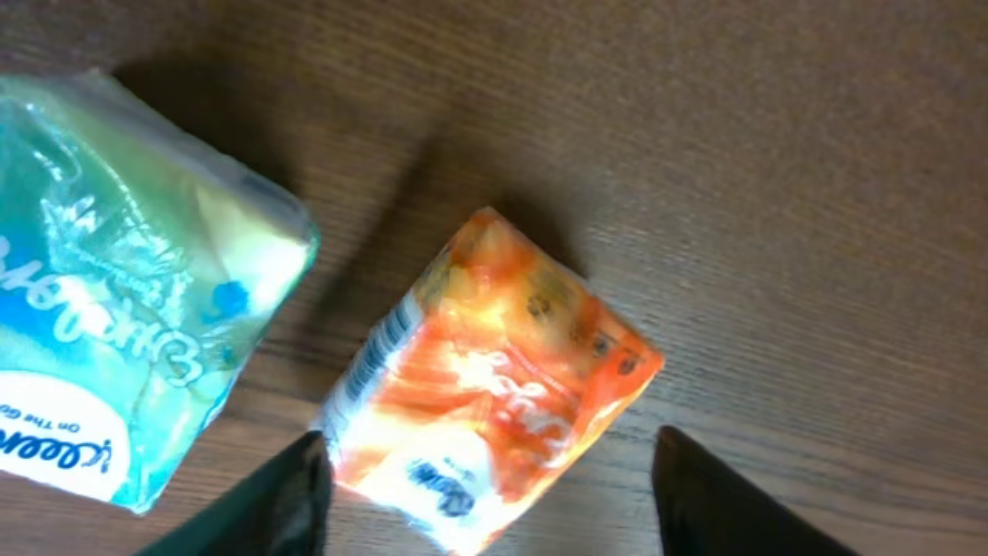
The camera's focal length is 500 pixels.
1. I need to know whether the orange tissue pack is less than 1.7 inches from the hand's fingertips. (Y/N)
Y
